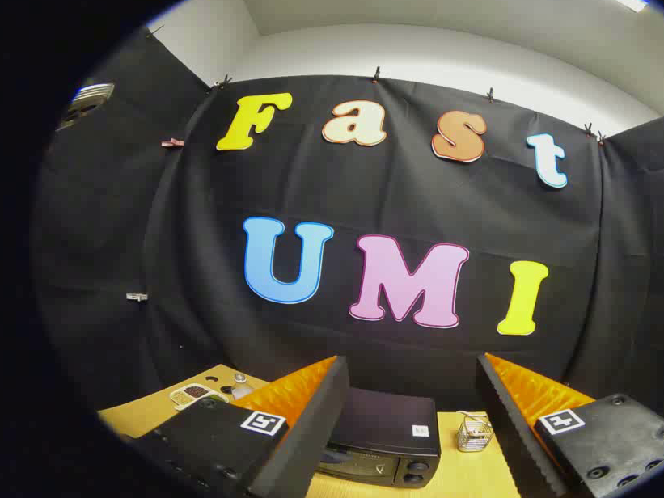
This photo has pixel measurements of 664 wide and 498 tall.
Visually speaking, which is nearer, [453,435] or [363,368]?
[453,435]

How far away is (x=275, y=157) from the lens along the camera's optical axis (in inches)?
36.74

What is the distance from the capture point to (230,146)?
982 millimetres

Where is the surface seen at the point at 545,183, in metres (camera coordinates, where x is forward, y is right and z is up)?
(0.722, 0.771, 0.299)

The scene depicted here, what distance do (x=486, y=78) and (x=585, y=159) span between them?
649mm

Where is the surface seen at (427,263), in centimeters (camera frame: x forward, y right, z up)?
(78.0, 29.3, -5.1)

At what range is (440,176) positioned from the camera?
2.657ft

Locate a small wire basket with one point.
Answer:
[475, 432]

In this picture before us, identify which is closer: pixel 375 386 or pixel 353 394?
pixel 353 394

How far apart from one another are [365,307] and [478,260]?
1.321 feet

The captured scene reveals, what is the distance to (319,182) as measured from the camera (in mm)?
888

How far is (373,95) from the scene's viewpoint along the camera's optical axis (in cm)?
90.1

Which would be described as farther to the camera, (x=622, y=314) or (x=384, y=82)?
(x=384, y=82)

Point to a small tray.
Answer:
(194, 392)

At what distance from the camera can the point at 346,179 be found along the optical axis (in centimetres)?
87.0

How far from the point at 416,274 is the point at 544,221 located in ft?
1.73

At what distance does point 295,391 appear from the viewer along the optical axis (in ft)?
0.34

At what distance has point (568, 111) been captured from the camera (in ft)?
2.39

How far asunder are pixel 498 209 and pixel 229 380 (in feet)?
3.77
